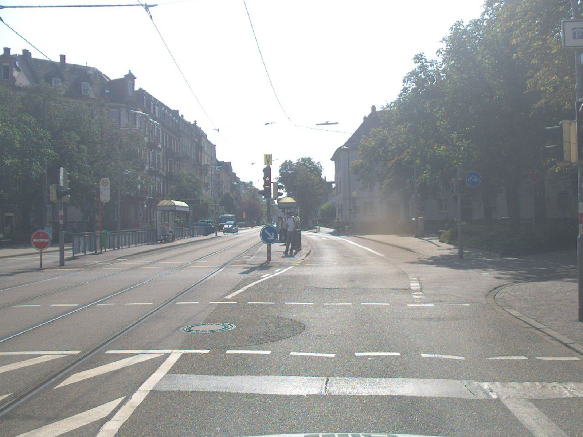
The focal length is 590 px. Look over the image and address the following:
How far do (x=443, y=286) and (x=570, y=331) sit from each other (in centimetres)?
547

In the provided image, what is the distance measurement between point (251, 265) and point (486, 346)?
44.7ft

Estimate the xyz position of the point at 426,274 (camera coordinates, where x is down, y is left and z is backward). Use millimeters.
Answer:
(1464, -3666, -15895)

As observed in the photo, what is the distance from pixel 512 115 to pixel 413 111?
15.5 ft

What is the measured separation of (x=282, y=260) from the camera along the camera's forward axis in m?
21.1

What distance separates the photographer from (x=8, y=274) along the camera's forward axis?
65.8 ft

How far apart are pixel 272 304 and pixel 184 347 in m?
3.59

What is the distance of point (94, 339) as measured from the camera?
7618 millimetres

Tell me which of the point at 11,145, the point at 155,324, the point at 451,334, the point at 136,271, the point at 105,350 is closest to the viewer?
the point at 105,350

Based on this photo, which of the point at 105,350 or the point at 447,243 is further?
the point at 447,243

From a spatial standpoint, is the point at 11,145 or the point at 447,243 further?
the point at 11,145

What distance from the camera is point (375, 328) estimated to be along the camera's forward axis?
8102mm

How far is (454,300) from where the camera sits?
1109 cm

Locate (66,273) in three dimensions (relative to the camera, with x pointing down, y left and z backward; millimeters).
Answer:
(1645, 7022, -18759)

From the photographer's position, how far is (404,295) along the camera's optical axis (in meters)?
11.8

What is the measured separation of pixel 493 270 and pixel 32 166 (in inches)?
1271

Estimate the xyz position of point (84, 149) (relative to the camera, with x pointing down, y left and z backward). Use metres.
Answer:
(-5.28, 16.49, -47.71)

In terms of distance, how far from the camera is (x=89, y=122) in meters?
58.0

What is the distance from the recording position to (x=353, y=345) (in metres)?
7.01

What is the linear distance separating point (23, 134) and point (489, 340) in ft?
122

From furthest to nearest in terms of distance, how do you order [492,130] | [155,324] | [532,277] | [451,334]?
[492,130]
[532,277]
[155,324]
[451,334]

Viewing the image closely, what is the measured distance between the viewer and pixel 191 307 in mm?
10300

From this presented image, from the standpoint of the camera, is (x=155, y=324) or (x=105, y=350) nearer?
(x=105, y=350)
